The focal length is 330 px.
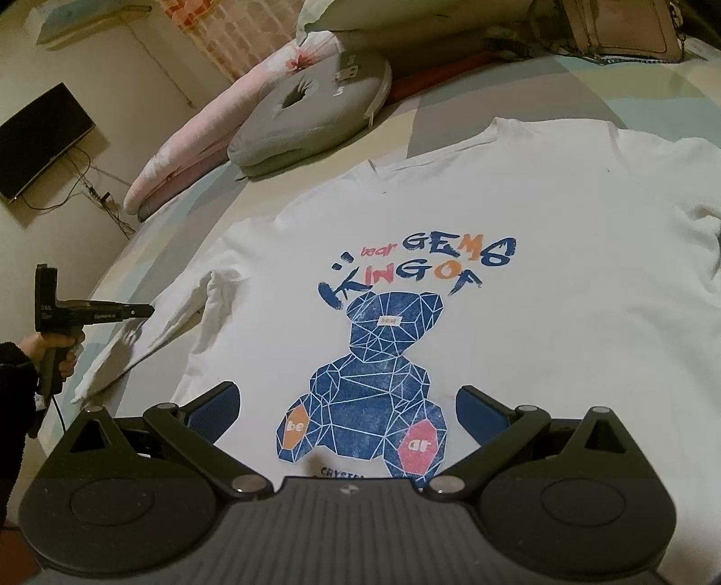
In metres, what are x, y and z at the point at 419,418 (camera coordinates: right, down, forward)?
(0.035, 0.054, 0.157)

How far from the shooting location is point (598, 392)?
11.5cm

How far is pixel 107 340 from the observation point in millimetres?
521

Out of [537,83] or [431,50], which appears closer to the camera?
[537,83]

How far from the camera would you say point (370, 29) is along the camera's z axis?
0.473m

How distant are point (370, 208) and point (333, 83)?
35.3 centimetres

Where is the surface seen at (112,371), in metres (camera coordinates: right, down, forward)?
(-0.341, 0.092, 0.390)

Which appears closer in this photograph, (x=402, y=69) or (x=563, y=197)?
(x=563, y=197)

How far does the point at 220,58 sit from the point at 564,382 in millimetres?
2863

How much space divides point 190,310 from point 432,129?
0.356 m

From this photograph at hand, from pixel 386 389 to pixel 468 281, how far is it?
0.264 feet

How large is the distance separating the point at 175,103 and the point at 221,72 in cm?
47.0

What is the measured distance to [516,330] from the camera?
15.6cm

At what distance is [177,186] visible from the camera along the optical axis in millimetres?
1008

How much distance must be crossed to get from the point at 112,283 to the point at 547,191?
1.062 metres

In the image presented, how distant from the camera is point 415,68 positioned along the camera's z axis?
526mm

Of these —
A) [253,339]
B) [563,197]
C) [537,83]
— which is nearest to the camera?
[563,197]

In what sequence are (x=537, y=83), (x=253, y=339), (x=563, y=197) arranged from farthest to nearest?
(x=537, y=83) → (x=253, y=339) → (x=563, y=197)

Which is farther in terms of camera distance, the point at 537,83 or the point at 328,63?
the point at 328,63

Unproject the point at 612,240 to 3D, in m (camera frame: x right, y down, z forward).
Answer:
(0.154, -0.040, 0.148)

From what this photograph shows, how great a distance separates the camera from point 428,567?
35 mm

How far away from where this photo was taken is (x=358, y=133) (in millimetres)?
466

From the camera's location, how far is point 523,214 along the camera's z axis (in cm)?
19.9
